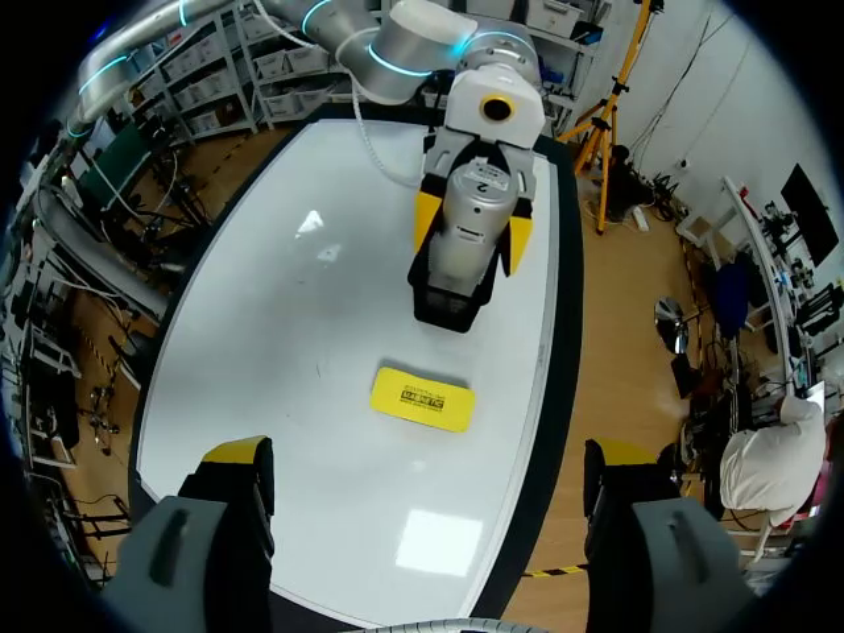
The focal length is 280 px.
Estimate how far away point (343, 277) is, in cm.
36.4
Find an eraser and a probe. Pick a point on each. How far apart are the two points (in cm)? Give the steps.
Eraser: pixel (421, 397), depth ≈ 28.7 cm
Probe: pixel (474, 219), depth ≈ 17.2 cm
Gap across the image ≈ 15.1 cm
Depth gap = 28.7 - 17.2 = 11.5 cm
Total distance = sqrt(gap across the image^2 + depth gap^2) = sqrt(15.1^2 + 11.5^2) = 19.0 cm
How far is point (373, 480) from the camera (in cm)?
27.7
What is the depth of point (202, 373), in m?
0.30
